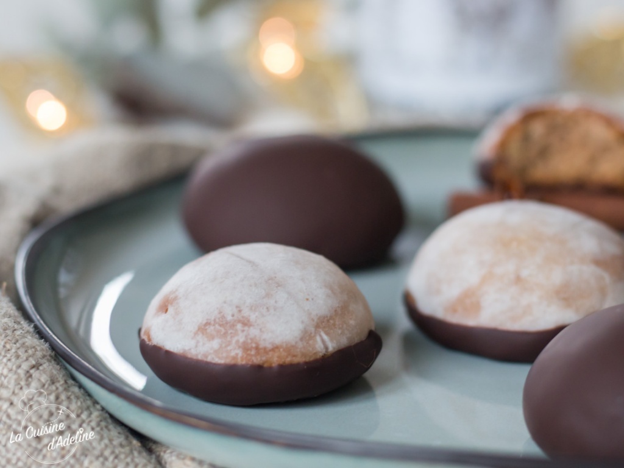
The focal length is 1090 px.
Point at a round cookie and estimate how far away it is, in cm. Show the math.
Pixel: (259, 326)
Opposite edges: (141, 329), (373, 323)
Apparent span = sqrt((373 - 141)^2 + (329 - 323)^2) = 232 px
True span: about 5.0 cm
Depth = focal length * true span / apparent span = 1090 * 5.0 / 232 = 23.5 cm
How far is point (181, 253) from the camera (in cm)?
33.6
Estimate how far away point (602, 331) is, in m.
0.218
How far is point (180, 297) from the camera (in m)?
0.241
